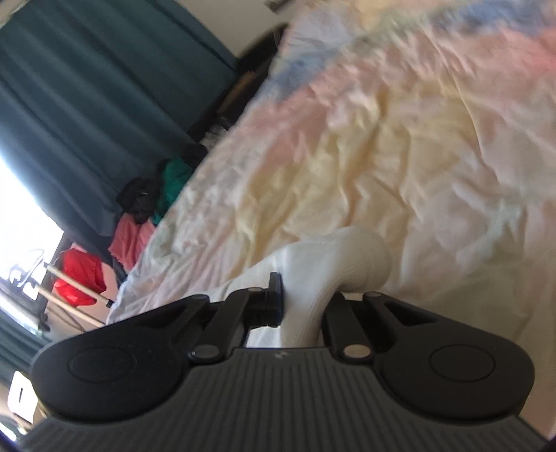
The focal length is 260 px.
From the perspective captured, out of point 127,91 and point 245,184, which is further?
point 127,91

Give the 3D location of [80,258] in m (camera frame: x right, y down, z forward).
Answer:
(-0.980, 0.197, 0.966)

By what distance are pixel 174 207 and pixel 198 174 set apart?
102 mm

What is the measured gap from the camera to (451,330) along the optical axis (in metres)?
0.057

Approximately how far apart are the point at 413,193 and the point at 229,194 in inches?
12.48

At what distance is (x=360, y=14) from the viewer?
478 mm

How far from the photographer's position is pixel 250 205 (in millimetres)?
373

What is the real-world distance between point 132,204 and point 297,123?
117.8 centimetres

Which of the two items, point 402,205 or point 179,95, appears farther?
point 179,95

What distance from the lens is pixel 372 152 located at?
0.281m

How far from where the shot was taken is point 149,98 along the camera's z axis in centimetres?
130.6

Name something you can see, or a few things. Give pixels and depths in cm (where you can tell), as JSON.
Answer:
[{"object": "bed", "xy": [417, 138], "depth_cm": 24.2}, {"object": "white sock", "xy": [333, 264]}]

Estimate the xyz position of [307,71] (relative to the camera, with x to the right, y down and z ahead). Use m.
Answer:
(0.064, -0.373, 0.586)

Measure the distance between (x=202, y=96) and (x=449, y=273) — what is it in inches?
68.65

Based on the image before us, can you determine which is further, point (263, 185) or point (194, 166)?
point (194, 166)

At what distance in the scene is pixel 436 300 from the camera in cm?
14.9

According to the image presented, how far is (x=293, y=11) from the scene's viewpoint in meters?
1.056

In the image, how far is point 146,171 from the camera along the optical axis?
4.577 feet
